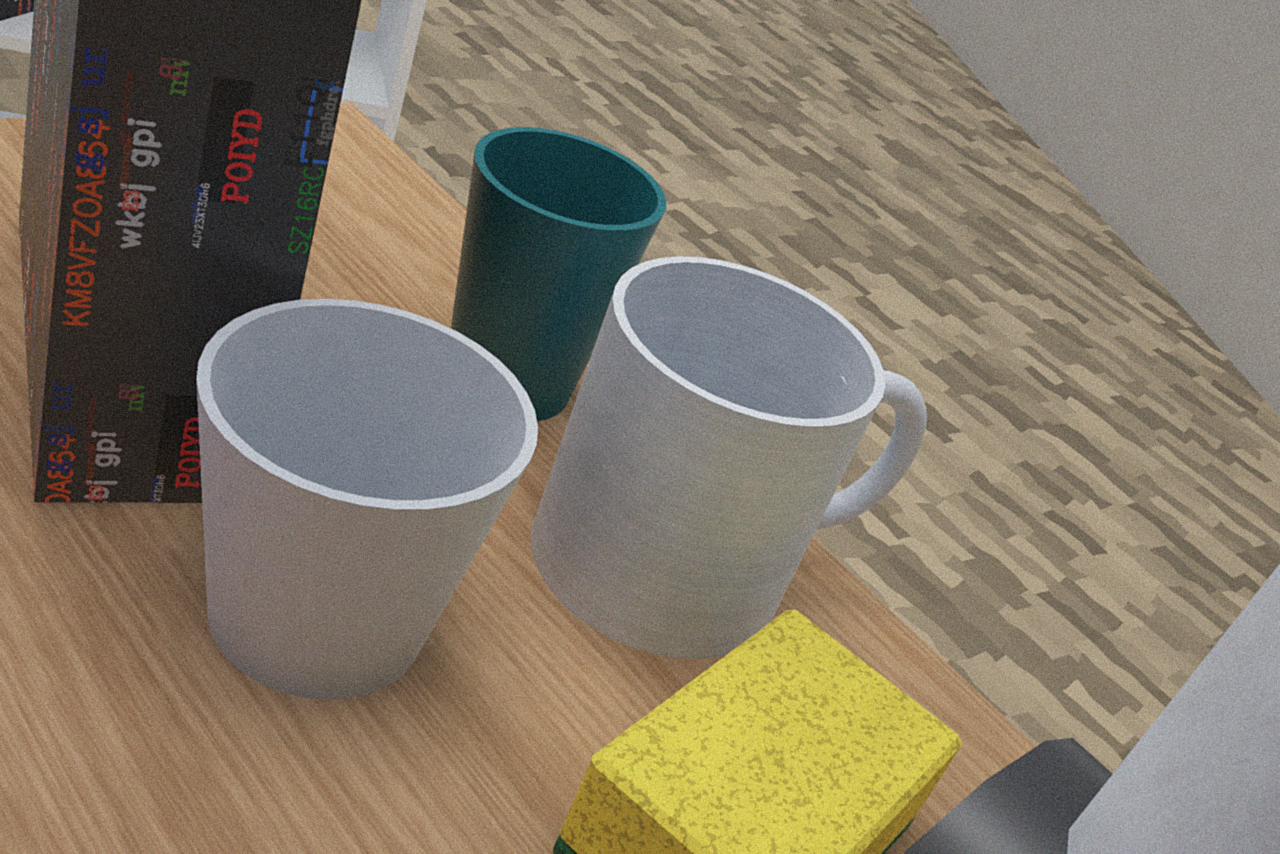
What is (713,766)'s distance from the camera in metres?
0.350

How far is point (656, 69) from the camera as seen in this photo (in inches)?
136.09

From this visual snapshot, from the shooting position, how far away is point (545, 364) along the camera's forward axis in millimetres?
487

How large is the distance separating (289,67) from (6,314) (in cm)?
17.6

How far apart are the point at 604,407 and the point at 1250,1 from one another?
10.603ft

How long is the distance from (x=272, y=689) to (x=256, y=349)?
3.49 inches

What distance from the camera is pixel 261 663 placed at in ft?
1.217

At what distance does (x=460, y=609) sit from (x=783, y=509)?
0.324 feet

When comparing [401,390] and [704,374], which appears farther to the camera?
[704,374]

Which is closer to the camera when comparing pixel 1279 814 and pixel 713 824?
pixel 1279 814

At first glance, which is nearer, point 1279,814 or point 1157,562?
point 1279,814

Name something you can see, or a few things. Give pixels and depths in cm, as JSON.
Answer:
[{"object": "cup", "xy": [360, 430], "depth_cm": 40.4}, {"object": "sponge", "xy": [766, 759], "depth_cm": 35.7}]

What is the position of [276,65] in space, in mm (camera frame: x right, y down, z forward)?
(-87, -86, 345)

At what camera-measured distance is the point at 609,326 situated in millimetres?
405

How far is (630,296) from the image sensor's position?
1.404 ft

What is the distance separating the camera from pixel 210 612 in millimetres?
380

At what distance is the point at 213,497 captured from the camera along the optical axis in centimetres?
34.7

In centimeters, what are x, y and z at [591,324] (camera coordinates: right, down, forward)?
(-1.6, -3.4, 48.3)
